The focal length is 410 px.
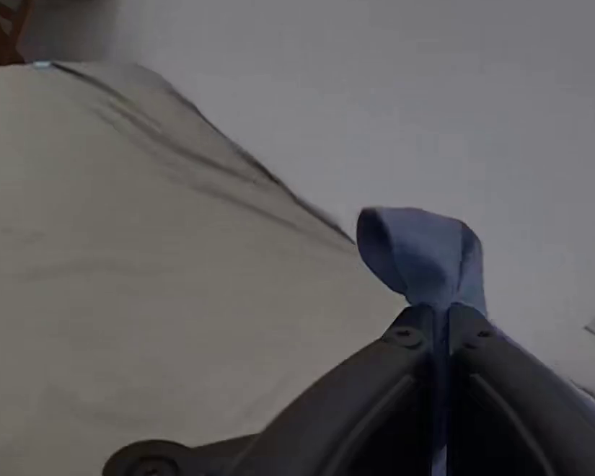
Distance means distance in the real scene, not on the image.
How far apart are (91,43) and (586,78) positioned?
63.01 inches

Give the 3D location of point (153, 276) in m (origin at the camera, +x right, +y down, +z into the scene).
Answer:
(-0.244, 0.072, 0.685)

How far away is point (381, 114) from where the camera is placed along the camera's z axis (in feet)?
3.423

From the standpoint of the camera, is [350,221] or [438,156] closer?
[438,156]

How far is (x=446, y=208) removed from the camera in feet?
3.570

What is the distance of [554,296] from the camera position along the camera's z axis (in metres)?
1.096

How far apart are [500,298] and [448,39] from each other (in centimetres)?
78.8

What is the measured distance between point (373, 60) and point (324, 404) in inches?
41.63

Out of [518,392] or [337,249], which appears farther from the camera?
[337,249]

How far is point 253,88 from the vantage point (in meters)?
1.130

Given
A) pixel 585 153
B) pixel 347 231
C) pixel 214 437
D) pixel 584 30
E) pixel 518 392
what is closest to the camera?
pixel 518 392

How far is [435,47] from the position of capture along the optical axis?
3.053 ft

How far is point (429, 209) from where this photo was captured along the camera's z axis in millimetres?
1104

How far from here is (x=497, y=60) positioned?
2.922ft

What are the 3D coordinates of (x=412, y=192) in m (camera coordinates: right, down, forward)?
(0.317, -0.122, 1.101)

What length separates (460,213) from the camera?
108.2 cm

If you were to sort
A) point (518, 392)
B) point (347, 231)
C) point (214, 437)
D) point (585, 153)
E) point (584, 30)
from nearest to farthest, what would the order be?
point (518, 392), point (214, 437), point (584, 30), point (585, 153), point (347, 231)

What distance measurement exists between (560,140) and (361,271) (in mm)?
659

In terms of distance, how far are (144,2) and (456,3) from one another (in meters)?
0.972

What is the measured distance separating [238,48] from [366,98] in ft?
1.331

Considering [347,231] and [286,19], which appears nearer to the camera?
[286,19]

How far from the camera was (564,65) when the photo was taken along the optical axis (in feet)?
2.741

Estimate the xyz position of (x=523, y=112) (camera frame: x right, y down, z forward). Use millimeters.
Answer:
(588, -319, 920)
